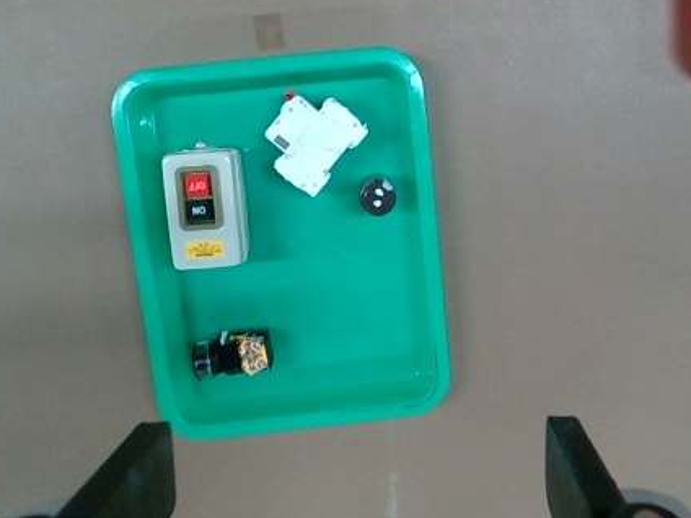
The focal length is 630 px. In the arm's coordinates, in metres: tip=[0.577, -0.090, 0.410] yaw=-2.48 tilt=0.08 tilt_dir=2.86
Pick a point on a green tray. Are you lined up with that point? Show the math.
Green tray: pixel (344, 284)
Going straight down, the gripper lands at: (371, 202)
Gap right in the image ≈ -0.027 m
Gap up in the image ≈ -0.084 m
Image right, in the arm's axes = (cos(yaw), sin(yaw)) = (cos(-2.48), sin(-2.48)) = (-0.789, -0.614)
Image up, in the arm's axes = (-sin(yaw), cos(yaw)) = (0.614, -0.789)
Move = gap right · image right + gap up · image up = -0.027 · (-0.789, -0.614) + (-0.084) · (0.614, -0.789) = (-0.030, 0.083) m
New position = tip + move = (0.577, -0.090) + (-0.030, 0.083) = (0.547, -0.007) m
Distance to move = √((-0.030)² + 0.083²) = 0.088 m
Lined up (within 0.02 m)? 0.088 ≥ 0.02, so no
